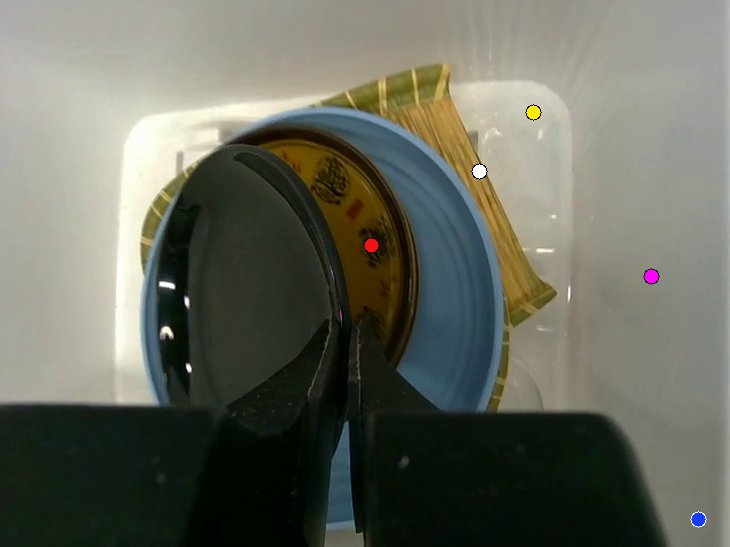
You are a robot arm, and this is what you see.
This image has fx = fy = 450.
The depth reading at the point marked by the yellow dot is 24.0 centimeters.
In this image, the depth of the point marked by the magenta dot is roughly 14.9 centimeters.
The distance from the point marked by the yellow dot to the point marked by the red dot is 12.3 centimeters.
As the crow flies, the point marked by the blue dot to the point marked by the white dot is 15.9 centimeters.
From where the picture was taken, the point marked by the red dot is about 19.7 centimeters away.
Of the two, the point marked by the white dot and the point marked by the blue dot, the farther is the point marked by the white dot.
